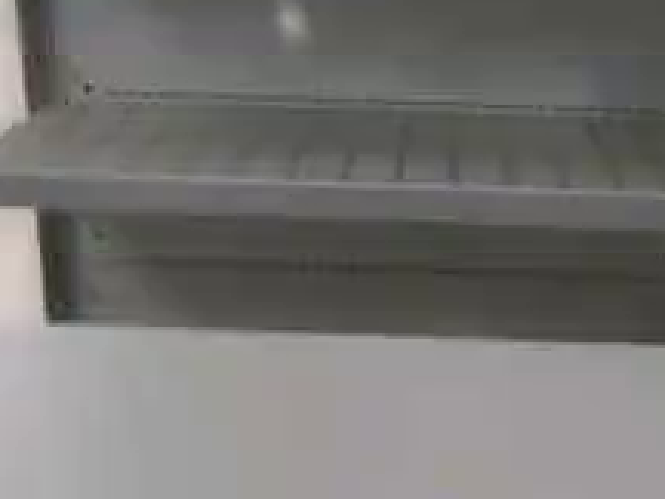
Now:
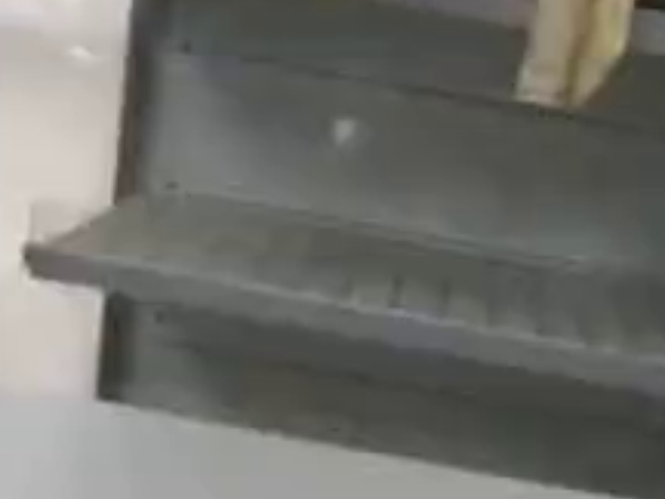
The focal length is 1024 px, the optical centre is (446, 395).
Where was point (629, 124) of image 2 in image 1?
out of view
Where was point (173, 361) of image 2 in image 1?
[129, 277]
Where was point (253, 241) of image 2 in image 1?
[187, 132]
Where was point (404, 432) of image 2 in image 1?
[387, 318]
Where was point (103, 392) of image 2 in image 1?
[52, 316]
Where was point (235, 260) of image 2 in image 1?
[168, 154]
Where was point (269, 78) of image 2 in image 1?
out of view
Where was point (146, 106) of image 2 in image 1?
[45, 0]
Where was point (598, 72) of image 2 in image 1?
out of view
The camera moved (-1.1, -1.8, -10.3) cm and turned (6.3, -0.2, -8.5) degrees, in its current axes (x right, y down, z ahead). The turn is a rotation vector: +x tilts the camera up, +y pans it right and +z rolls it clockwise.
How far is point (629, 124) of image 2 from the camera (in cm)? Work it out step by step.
In image 1: out of view, so can't triangulate
Depth ≈ 141.8 cm
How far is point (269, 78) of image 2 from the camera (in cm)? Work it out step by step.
In image 1: out of view, so can't triangulate
Depth ≈ 143.4 cm
